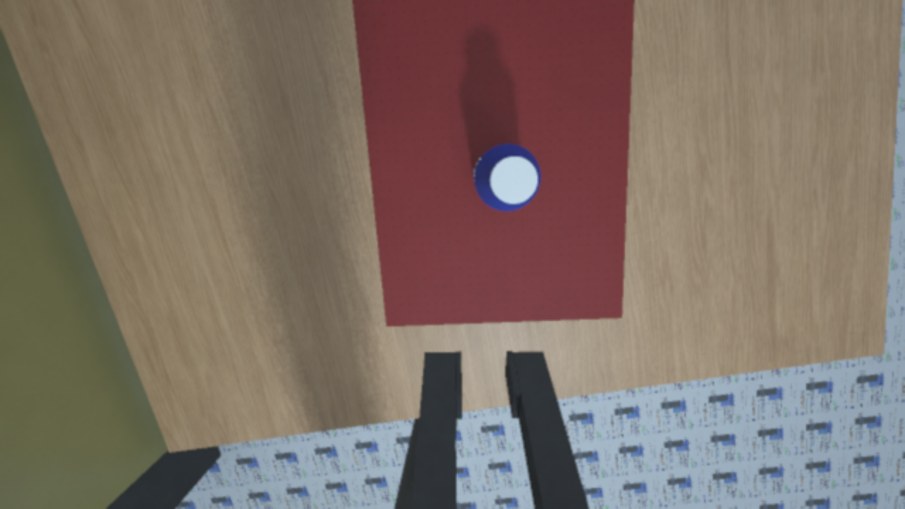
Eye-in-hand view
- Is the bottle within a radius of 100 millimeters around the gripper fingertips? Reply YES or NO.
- NO
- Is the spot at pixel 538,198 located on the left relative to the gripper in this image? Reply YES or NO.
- NO
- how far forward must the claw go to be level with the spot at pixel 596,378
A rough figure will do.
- about 237 millimeters
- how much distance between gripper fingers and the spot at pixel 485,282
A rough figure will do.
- about 314 millimeters
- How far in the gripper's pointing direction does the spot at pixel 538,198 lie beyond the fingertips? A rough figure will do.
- about 299 millimeters
